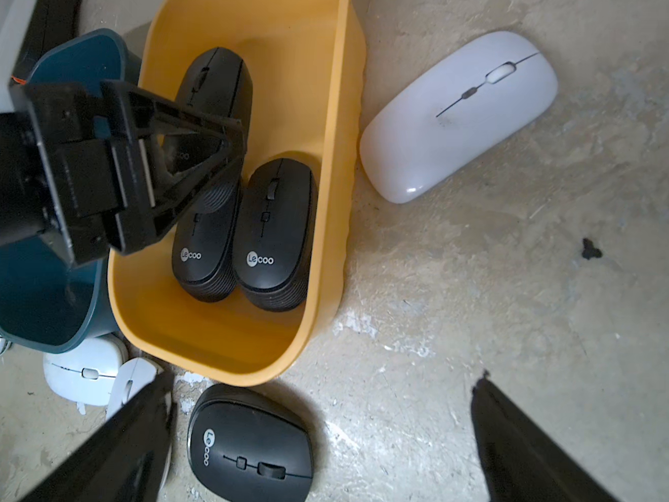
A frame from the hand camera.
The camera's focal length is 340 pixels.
Question: the matte white mouse at pixel (490, 87) broader than 100 millimetres
(yes/no)
Answer: no

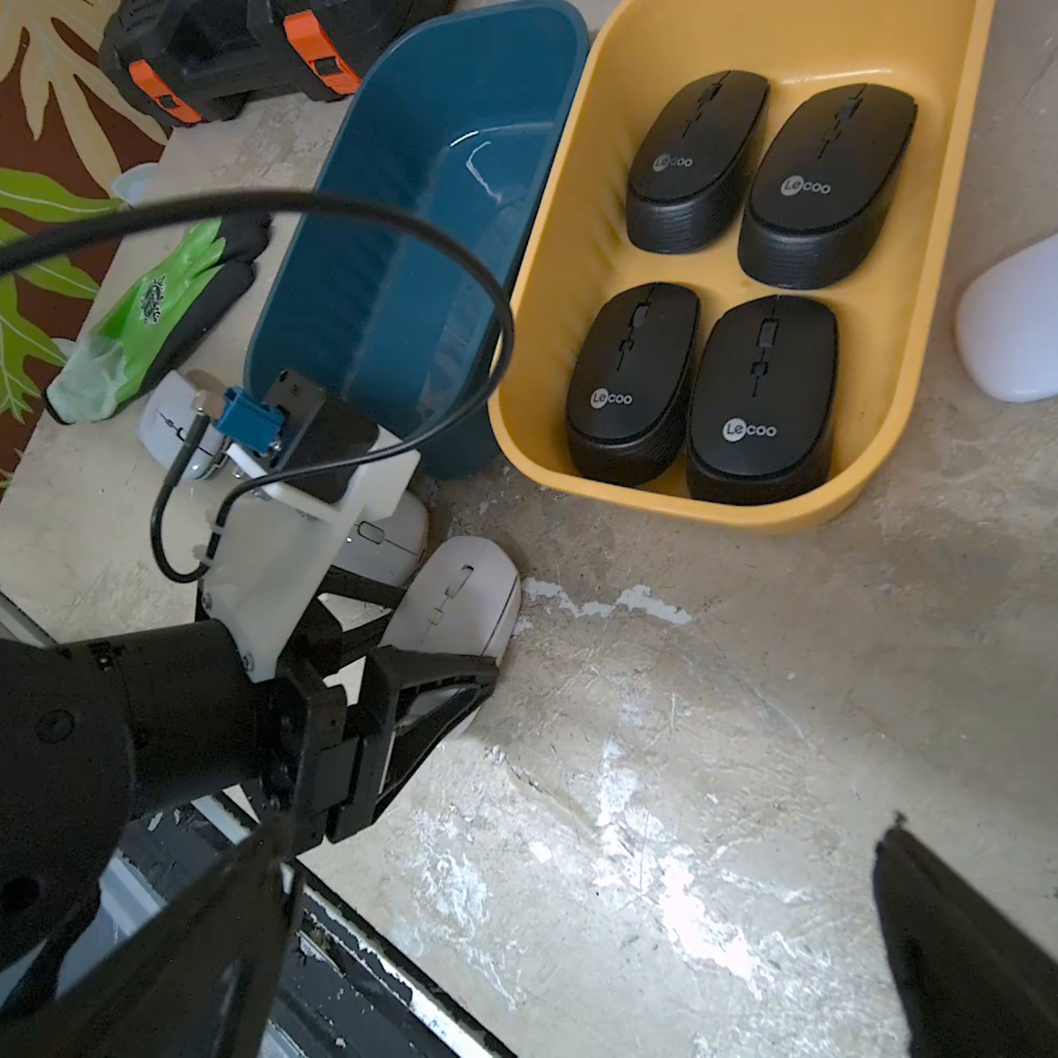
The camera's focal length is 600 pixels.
Question: the black mouse at pixel (830, 167) broader than 32 millimetres
(yes/no)
Answer: yes

